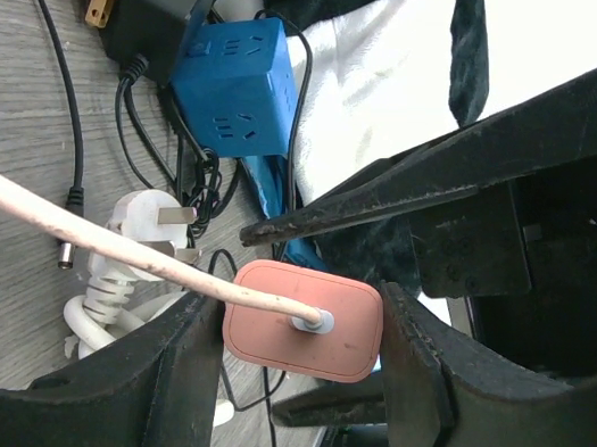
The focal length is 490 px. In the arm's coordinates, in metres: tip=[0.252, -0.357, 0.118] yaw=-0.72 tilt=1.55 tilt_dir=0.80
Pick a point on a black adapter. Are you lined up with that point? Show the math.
Black adapter: pixel (160, 8)
Going straight down, the gripper lands at: (38, 342)
Error right in the picture ≈ -0.039 m (measured parallel to the ground, though from here the point appears right of the landing spot)
Error up in the picture ≈ 0.133 m
Picture right, in the arm's axes = (cos(yaw), sin(yaw)) = (cos(-0.72), sin(-0.72)) = (0.752, -0.659)
Picture up, in the arm's axes = (-sin(yaw), cos(yaw)) = (0.659, 0.752)
Move = error right * picture right + error up * picture up = -0.039 * (0.752, -0.659) + 0.133 * (0.659, 0.752) = (0.058, 0.126) m
New position = tip + move = (0.252, -0.357) + (0.058, 0.126) = (0.310, -0.231) m
Length of the move = sqrt(0.058^2 + 0.126^2) = 0.139 m
Lined up (within 0.02 m)? 0.139 >= 0.02, so no
